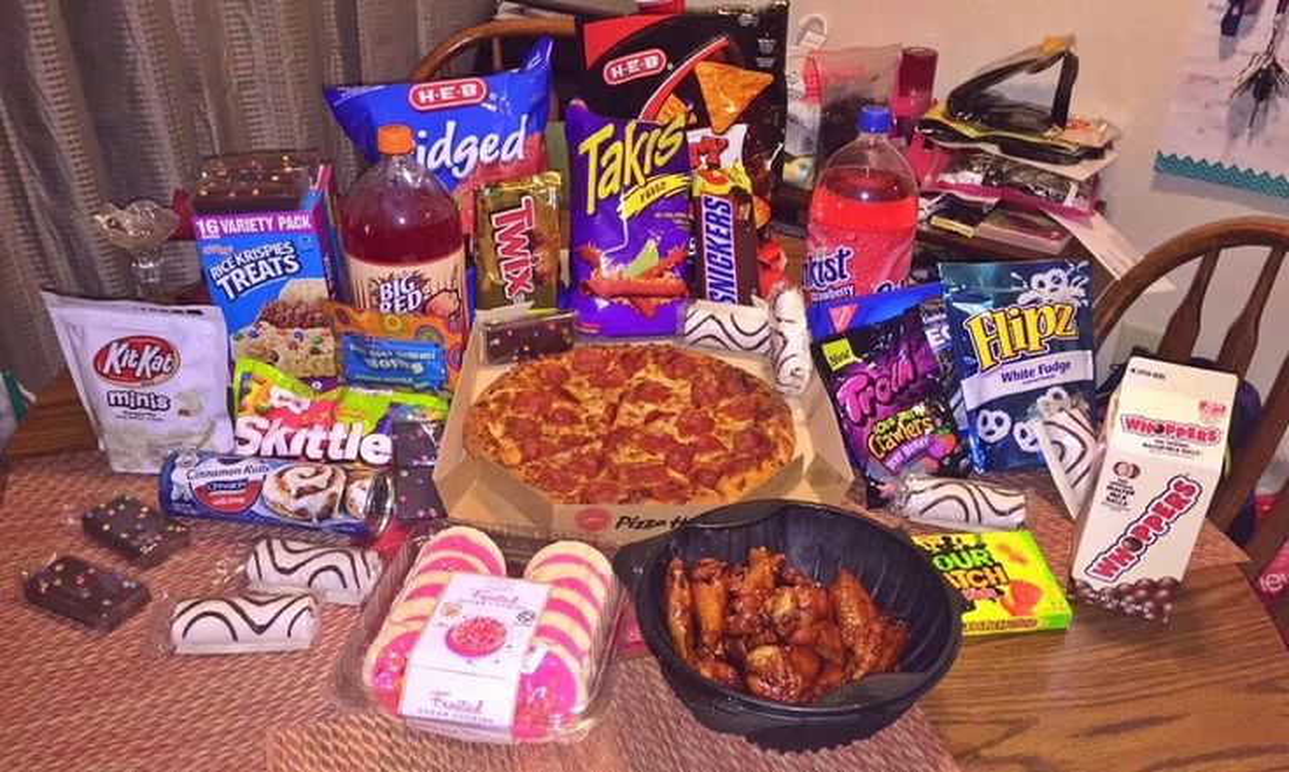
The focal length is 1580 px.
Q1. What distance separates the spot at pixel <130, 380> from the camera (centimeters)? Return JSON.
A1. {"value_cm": 123.7}

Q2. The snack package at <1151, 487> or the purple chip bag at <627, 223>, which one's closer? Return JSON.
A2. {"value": "snack package"}

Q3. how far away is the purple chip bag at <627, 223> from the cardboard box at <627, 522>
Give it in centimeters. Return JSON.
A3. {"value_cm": 38.0}

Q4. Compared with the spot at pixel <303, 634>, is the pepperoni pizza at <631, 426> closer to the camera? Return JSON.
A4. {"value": false}

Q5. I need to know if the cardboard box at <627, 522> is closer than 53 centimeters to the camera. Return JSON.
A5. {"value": false}

